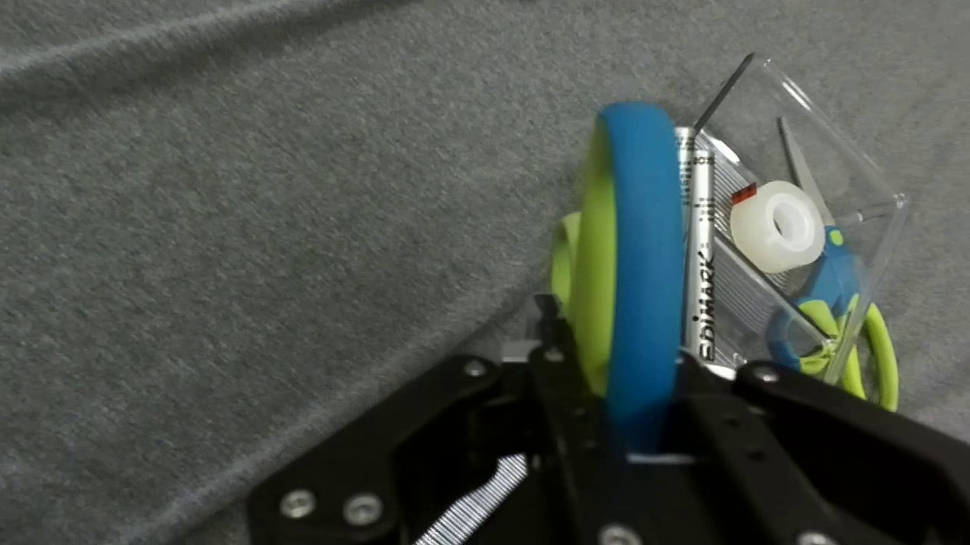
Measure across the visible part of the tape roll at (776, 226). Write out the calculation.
Real size: about 5.3 cm
Edge pixels: (762, 185), (790, 269)
Size in the image = sqrt((790 - 762)^2 + (269 - 185)^2) = 89 px
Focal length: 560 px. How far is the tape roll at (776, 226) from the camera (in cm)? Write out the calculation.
Distance = focal length * real size / size in the image = 560 * 5.3 / 89 = 33.3 cm
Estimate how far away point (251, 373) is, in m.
0.23
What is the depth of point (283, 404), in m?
0.23
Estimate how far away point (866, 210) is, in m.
0.38
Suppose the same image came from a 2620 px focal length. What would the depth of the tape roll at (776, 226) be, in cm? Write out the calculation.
Distance = focal length * real size / size in the image = 2620 * 5.3 / 89 = 156.0 cm
